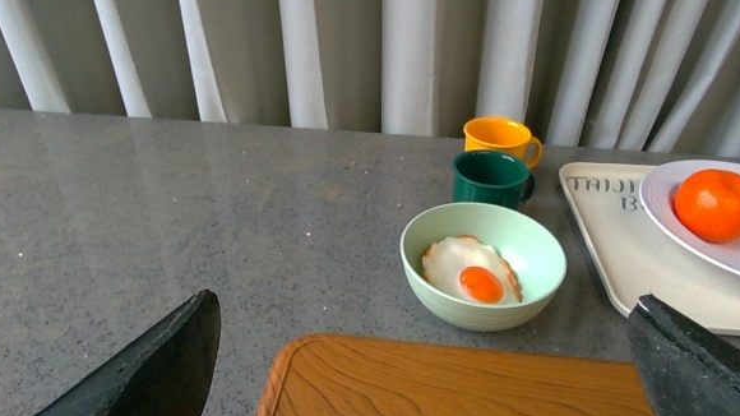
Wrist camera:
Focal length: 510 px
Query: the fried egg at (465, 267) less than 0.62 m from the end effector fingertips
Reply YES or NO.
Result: YES
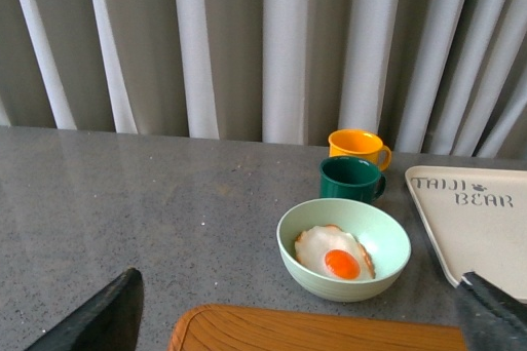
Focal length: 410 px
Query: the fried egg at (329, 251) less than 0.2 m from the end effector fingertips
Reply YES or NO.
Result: NO
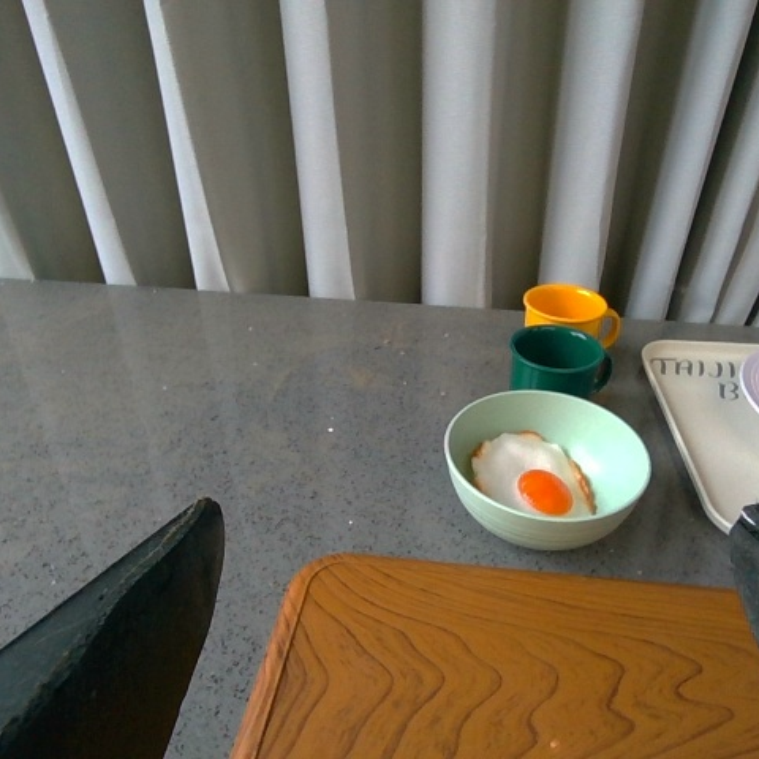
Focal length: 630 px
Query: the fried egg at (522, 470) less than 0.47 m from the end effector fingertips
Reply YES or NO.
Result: YES
